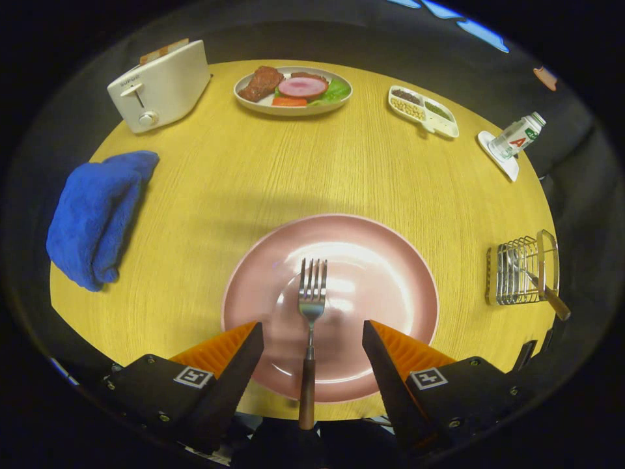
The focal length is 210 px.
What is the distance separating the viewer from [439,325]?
0.20 m

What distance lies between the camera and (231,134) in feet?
0.82

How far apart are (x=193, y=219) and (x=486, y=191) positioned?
0.45 meters

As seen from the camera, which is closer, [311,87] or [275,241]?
[275,241]

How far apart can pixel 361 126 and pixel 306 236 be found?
231mm

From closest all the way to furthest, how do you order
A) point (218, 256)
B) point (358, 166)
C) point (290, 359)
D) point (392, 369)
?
1. point (392, 369)
2. point (290, 359)
3. point (218, 256)
4. point (358, 166)

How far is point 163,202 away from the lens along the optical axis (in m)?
0.20

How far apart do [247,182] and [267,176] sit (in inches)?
0.97

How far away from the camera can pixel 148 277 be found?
0.566 ft

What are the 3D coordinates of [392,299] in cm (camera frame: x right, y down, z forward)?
(7.9, 7.3, 19.2)

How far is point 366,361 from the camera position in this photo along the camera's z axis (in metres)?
0.17

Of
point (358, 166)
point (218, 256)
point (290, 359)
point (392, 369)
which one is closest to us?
point (392, 369)

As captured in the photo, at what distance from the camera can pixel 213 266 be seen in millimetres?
190

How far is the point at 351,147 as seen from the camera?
266 millimetres

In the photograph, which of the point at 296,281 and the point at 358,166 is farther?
the point at 358,166

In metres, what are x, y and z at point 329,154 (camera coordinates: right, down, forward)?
(0.021, -0.119, 0.256)

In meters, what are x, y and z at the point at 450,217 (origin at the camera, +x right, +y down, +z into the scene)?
(0.189, -0.028, 0.248)

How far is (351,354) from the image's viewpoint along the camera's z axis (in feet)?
0.56

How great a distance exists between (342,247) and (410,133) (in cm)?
27.3

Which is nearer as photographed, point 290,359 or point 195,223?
point 290,359

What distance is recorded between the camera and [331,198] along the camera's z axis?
233 mm

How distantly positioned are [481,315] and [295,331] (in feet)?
0.83

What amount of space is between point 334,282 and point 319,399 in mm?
133
